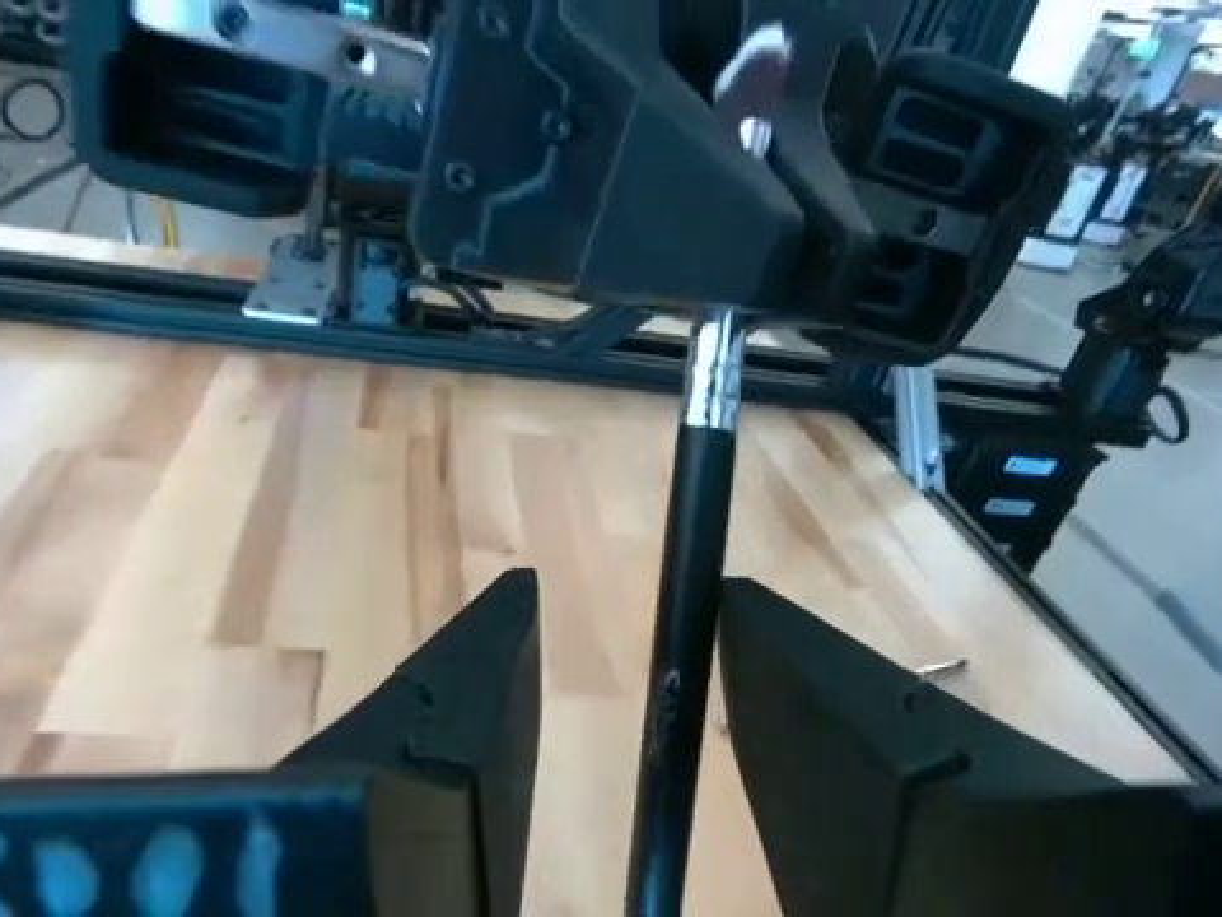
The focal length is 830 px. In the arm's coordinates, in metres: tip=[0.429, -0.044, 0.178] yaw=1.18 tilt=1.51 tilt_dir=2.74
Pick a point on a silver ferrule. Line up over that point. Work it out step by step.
Silver ferrule: at (711, 383)
Where the gripper would land: (641, 609)
Error right in the image ≈ 0.003 m
Error up in the image ≈ 0.009 m
Image right, in the arm's axes = (cos(yaw), sin(yaw)) = (cos(1.18), sin(1.18)) = (0.381, 0.925)
Image up, in the arm's axes = (-sin(yaw), cos(yaw)) = (-0.925, 0.381)
Move = error right × image right + error up × image up = 0.003 × (0.381, 0.925) + 0.009 × (-0.925, 0.381) = (-0.007, 0.006) m
Goal = tip + move = (0.429, -0.044) + (-0.007, 0.006) = (0.422, -0.038) m
Distance to move = √((-0.007)² + 0.006²) = 0.009 m
Already lined up (within 0.02 m)? 0.009 < 0.02, so yes
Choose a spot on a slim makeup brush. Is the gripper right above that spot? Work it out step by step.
Slim makeup brush: at (678, 612)
Where the gripper would land: (641, 609)
Error right in the image ≈ 0.004 m
Error up in the image ≈ -0.004 m
Image right, in the arm's axes = (cos(yaw), sin(yaw)) = (cos(1.18), sin(1.18)) = (0.381, 0.925)
Image up, in the arm's axes = (-sin(yaw), cos(yaw)) = (-0.925, 0.381)
Move = error right × image right + error up × image up = 0.004 × (0.381, 0.925) + (-0.004) × (-0.925, 0.381) = (0.005, 0.002) m
Goal = tip + move = (0.429, -0.044) + (0.005, 0.002) = (0.434, -0.042) m
Distance to move = √(0.005² + 0.002²) = 0.005 m
Lined up (within 0.02 m)? 0.005 < 0.02, so yes
